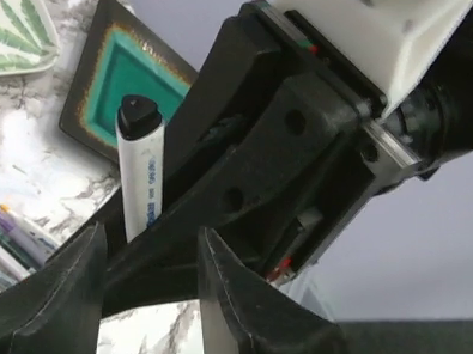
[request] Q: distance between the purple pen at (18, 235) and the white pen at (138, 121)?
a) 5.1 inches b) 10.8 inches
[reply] b) 10.8 inches
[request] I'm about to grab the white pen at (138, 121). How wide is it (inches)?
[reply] 0.5 inches
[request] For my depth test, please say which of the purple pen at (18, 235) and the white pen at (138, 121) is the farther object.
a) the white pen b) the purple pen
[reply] b) the purple pen
